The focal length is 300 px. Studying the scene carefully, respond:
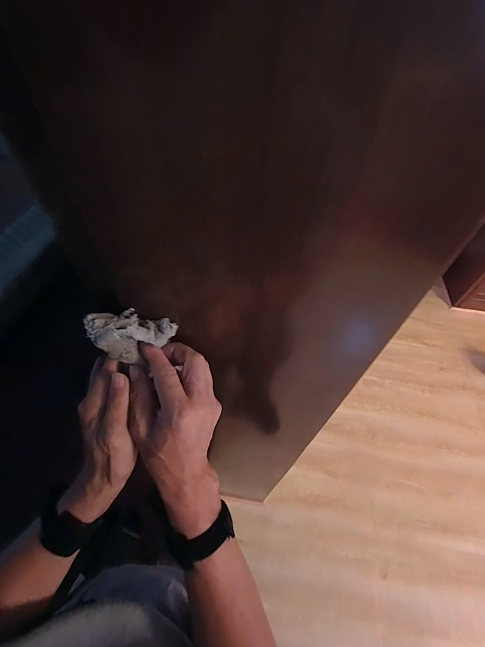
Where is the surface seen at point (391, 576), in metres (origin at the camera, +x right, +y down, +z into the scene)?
(0.565, 0.960, 1.121)

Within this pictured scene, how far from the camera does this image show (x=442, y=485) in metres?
1.320

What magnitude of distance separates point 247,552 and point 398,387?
1.071m

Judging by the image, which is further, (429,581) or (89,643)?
(429,581)

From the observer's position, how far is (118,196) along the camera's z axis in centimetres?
191.5

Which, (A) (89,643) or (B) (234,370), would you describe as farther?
(B) (234,370)

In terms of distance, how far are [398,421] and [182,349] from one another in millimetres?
1513

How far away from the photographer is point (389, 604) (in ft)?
3.490

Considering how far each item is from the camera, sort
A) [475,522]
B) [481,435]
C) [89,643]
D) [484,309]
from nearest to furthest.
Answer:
1. [89,643]
2. [475,522]
3. [481,435]
4. [484,309]

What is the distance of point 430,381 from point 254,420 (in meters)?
1.000

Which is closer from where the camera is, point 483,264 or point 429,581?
point 429,581

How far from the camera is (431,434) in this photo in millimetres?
1448

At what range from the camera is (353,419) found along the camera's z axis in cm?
145.8

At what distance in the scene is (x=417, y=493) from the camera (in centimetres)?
130.5

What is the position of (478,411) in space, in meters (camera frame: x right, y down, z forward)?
(1.209, 0.453, 1.517)

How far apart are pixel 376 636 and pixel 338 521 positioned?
33.9cm

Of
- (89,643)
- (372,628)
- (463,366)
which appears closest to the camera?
(89,643)

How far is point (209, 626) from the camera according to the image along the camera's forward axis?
0.903 ft

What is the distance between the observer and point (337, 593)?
106.8 cm

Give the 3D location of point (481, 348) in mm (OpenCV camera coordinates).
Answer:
(1443, 150, 1784)

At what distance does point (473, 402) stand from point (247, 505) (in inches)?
50.16

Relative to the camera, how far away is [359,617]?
104.7 cm

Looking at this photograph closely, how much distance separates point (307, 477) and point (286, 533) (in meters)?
0.235
